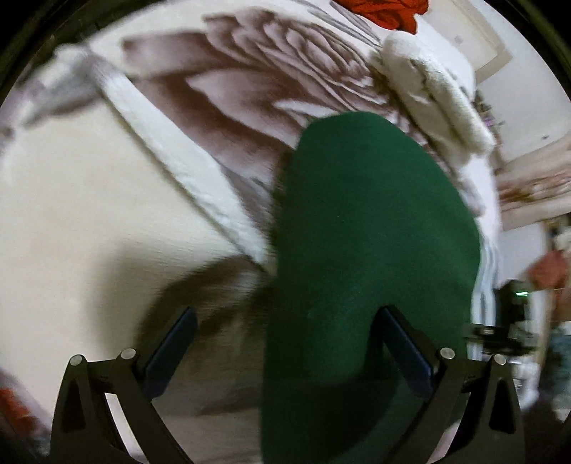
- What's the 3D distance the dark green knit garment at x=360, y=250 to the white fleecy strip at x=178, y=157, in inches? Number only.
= 4.7
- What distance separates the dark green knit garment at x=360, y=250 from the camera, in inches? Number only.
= 4.4
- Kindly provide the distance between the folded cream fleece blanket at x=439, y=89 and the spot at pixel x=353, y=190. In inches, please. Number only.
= 11.0
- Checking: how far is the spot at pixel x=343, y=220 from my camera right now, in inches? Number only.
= 4.6
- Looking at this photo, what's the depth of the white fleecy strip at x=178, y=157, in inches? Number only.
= 4.6
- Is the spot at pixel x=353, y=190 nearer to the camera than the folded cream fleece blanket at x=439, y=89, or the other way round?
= spot at pixel x=353, y=190
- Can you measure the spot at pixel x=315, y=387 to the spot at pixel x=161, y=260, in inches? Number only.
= 4.6
